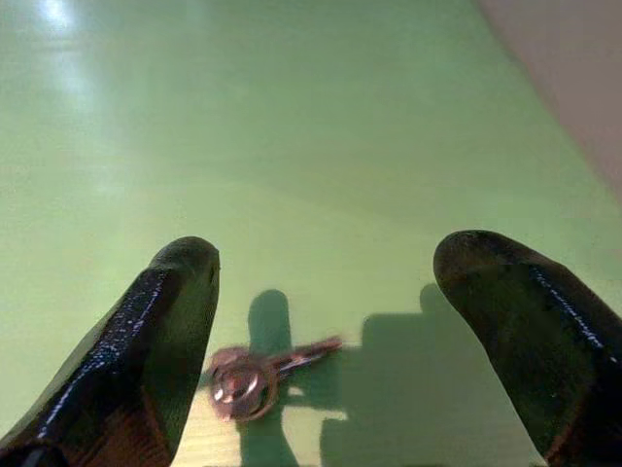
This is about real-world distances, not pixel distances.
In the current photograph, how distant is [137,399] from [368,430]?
9.4 cm

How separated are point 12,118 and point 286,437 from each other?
22.1 cm

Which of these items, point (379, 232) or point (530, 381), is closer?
point (530, 381)

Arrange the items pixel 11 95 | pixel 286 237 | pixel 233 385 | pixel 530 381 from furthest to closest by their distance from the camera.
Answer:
pixel 11 95 > pixel 286 237 > pixel 233 385 > pixel 530 381

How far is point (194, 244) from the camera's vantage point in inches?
3.67

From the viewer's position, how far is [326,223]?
0.178 metres

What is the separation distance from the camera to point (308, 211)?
0.596 ft

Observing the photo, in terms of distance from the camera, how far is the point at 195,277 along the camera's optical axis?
82 millimetres

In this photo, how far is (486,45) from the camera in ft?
0.876

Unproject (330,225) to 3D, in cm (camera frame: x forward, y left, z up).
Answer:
(17.7, -0.8, 0.3)

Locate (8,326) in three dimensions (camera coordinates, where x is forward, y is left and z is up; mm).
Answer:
(148, 115, -35)

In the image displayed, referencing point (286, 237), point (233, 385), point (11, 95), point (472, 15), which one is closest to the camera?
point (233, 385)

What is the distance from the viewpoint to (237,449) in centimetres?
12.7

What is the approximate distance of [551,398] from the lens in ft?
0.223

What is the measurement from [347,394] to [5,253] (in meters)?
0.153

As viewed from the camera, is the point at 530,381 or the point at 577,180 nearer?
the point at 530,381

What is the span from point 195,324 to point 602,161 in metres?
0.214

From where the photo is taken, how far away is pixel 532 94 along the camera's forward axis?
0.238 m

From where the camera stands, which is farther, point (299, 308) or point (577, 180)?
point (577, 180)

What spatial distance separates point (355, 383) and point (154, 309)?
93 millimetres

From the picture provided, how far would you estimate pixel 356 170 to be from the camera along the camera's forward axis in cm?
19.7

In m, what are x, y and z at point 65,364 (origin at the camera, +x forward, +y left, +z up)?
(0.061, 0.038, -0.020)
